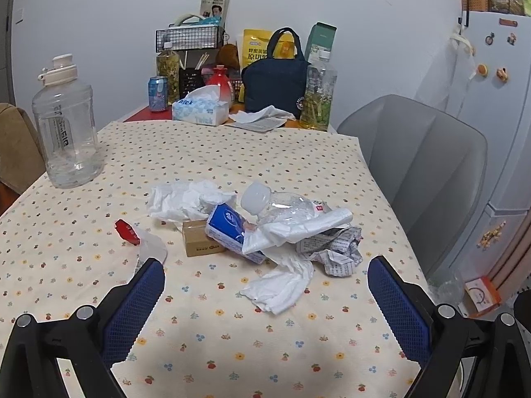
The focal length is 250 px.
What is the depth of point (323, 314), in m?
0.23
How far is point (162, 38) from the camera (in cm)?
80.4
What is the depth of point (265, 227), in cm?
22.3
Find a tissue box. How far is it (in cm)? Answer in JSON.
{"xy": [197, 111], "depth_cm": 62.3}
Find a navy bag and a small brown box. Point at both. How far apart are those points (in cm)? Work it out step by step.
Navy bag: pixel (272, 82), depth ≈ 72.0 cm
Small brown box: pixel (197, 243), depth ≈ 26.4 cm
Gap in the image plane ≈ 39.4 cm
Depth gap = 72.0 − 26.4 = 45.6 cm
Distance = √(gap in the image plane² + depth gap²) = √(39.4² + 45.6²) = 60.3 cm
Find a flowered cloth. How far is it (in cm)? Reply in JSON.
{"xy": [222, 378], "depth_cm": 16.1}
